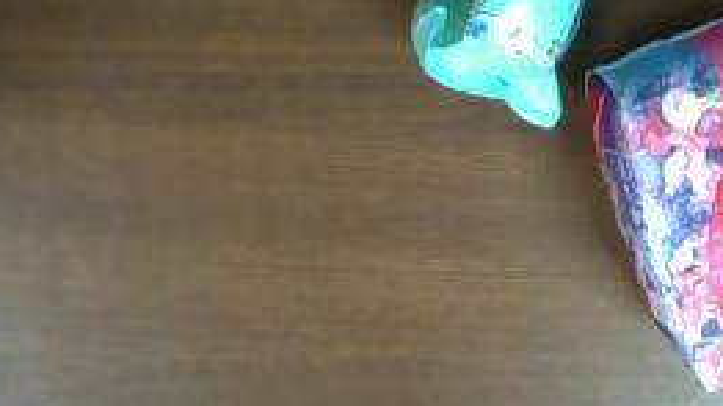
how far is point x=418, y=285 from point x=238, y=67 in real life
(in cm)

The 3D distance between point x=238, y=67 and point x=418, y=285 comes to 11.4 cm.

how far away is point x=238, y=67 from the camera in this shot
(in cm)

Relative to the camera, point x=238, y=67 sits at a depth of 36.2 cm.

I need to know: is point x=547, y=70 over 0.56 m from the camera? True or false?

False.

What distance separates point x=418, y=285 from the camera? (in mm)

The camera is separated from point x=418, y=285 by 379 mm.

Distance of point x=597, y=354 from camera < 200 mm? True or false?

False.

